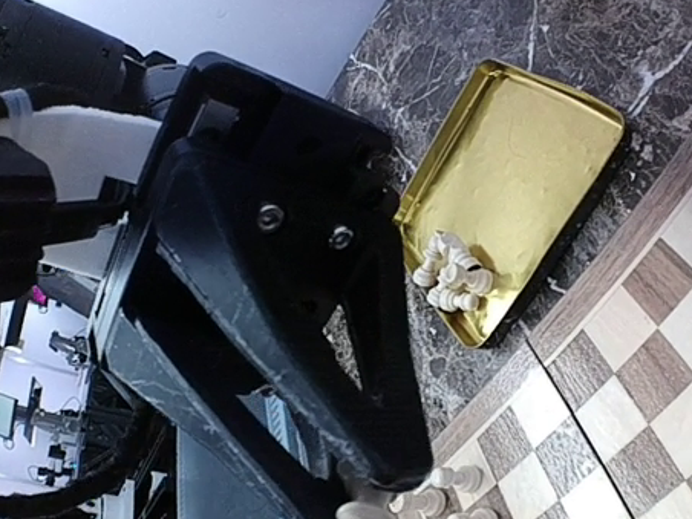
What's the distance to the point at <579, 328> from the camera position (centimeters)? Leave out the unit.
24.1

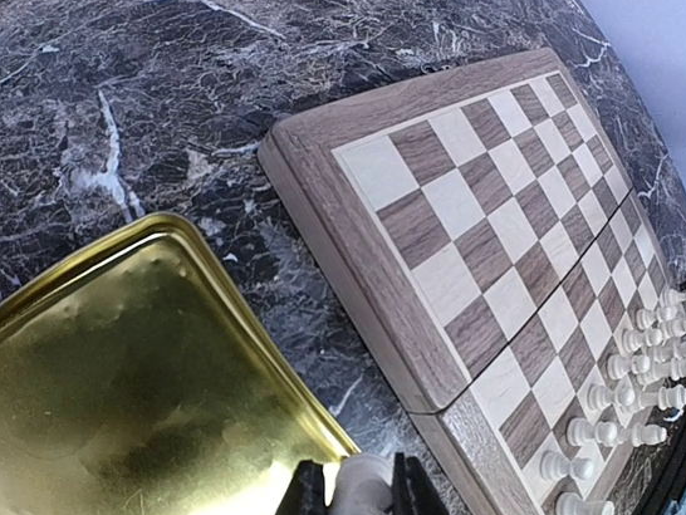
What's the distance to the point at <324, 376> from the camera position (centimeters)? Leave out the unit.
18.4

